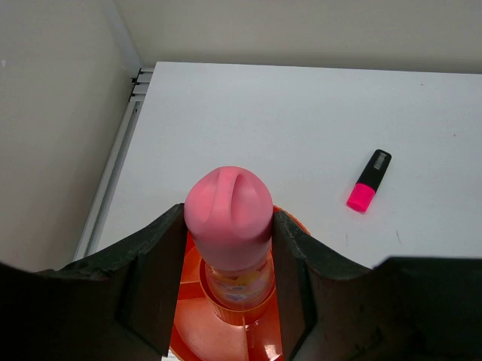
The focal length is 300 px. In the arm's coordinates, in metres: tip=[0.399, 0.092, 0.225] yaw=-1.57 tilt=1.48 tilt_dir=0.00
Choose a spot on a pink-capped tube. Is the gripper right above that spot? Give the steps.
Pink-capped tube: pixel (228, 207)
Going straight down, the gripper lands at: (228, 216)
Offset right in the image ≈ 0.001 m
Offset up in the image ≈ -0.010 m, ignoring height (the point only appears above the landing spot because of the viewpoint)
Image right, in the arm's axes = (cos(yaw), sin(yaw)) = (cos(-1.57), sin(-1.57)) = (0.001, -1.000)
Image up, in the arm's axes = (-sin(yaw), cos(yaw)) = (1.000, 0.001)
Move = offset right × image right + offset up × image up = 0.001 × (0.001, -1.000) + (-0.010) × (1.000, 0.001) = (-0.010, -0.001) m
New position = tip + move = (0.399, 0.092) + (-0.010, -0.001) = (0.389, 0.091) m
Distance to move = √((-0.010)² + (-0.001)²) = 0.010 m
Lined up (within 0.02 m)? 0.010 < 0.02, so yes
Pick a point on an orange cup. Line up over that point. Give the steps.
Orange cup: pixel (197, 332)
Going straight down, the gripper lands at: (228, 216)
Offset right in the image ≈ -0.036 m
Offset up in the image ≈ -0.030 m
Image right, in the arm's axes = (cos(yaw), sin(yaw)) = (cos(-1.57), sin(-1.57)) = (0.001, -1.000)
Image up, in the arm's axes = (-sin(yaw), cos(yaw)) = (1.000, 0.001)
Move = offset right × image right + offset up × image up = -0.036 × (0.001, -1.000) + (-0.030) × (1.000, 0.001) = (-0.030, 0.036) m
New position = tip + move = (0.399, 0.092) + (-0.030, 0.036) = (0.369, 0.128) m
Distance to move = √((-0.030)² + 0.036²) = 0.047 m
Already lined up (within 0.02 m)? 0.047 ≥ 0.02, so no
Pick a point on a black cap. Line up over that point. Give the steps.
Black cap: pixel (369, 180)
Going straight down, the gripper lands at: (228, 216)
Offset right in the image ≈ 0.173 m
Offset up in the image ≈ 0.151 m
Image right, in the arm's axes = (cos(yaw), sin(yaw)) = (cos(-1.57), sin(-1.57)) = (0.001, -1.000)
Image up, in the arm's axes = (-sin(yaw), cos(yaw)) = (1.000, 0.001)
Move = offset right × image right + offset up × image up = 0.173 × (0.001, -1.000) + 0.151 × (1.000, 0.001) = (0.151, -0.173) m
New position = tip + move = (0.399, 0.092) + (0.151, -0.173) = (0.550, -0.081) m
Distance to move = √(0.151² + (-0.173)²) = 0.230 m
Already lined up (within 0.02 m)? 0.230 ≥ 0.02, so no
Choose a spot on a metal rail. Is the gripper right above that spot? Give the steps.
Metal rail: pixel (112, 173)
Going straight down, the gripper lands at: (228, 216)
Offset right in the image ≈ -0.186 m
Offset up in the image ≈ 0.186 m
Image right, in the arm's axes = (cos(yaw), sin(yaw)) = (cos(-1.57), sin(-1.57)) = (0.001, -1.000)
Image up, in the arm's axes = (-sin(yaw), cos(yaw)) = (1.000, 0.001)
Move = offset right × image right + offset up × image up = -0.186 × (0.001, -1.000) + 0.186 × (1.000, 0.001) = (0.186, 0.186) m
New position = tip + move = (0.399, 0.092) + (0.186, 0.186) = (0.585, 0.278) m
Distance to move = √(0.186² + 0.186²) = 0.263 m
Lined up (within 0.02 m)? 0.263 ≥ 0.02, so no
